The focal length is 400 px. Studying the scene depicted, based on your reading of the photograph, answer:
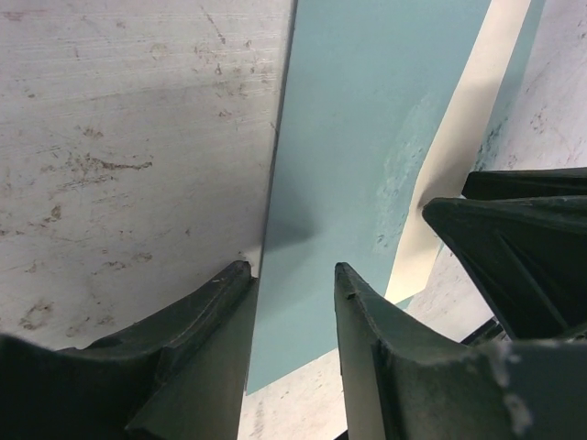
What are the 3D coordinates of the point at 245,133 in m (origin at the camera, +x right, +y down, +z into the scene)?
(-0.014, -0.026, 0.121)

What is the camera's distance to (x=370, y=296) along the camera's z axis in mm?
104

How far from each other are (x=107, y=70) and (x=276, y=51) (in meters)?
0.046

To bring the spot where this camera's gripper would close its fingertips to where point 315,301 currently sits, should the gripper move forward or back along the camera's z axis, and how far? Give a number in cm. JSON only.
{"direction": "forward", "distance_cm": 4.6}

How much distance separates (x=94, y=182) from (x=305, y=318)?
128 millimetres

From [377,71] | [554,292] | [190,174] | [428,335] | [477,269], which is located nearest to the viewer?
[428,335]

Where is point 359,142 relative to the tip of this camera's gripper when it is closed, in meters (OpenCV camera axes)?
(0.026, -0.049, 0.004)

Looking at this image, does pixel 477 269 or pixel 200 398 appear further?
pixel 477 269

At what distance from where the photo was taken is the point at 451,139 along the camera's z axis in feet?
0.636

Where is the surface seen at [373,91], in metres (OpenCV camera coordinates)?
(0.029, -0.047, 0.144)

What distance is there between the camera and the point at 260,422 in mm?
234

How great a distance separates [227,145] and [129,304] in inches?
2.38

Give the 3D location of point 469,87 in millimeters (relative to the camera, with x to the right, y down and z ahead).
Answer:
(81, -61, 180)

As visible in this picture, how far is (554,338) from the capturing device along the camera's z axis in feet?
0.530

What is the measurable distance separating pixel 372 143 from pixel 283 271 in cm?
6.4

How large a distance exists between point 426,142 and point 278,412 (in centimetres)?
18.0

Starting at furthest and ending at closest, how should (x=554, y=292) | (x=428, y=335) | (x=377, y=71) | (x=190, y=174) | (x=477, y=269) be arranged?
(x=477, y=269), (x=554, y=292), (x=377, y=71), (x=190, y=174), (x=428, y=335)

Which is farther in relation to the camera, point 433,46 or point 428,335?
point 433,46

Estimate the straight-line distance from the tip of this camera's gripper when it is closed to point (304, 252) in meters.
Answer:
0.021

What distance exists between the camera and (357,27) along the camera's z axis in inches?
4.89

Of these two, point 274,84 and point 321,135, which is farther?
point 321,135

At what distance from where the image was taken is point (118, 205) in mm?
109

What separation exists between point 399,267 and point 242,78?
0.160 meters

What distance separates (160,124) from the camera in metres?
0.104

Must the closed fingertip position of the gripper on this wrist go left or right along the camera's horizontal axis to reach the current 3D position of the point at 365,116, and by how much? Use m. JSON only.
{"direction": "right", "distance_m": 0.028}

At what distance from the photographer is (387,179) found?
6.99 inches

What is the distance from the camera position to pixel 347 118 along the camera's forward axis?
143mm
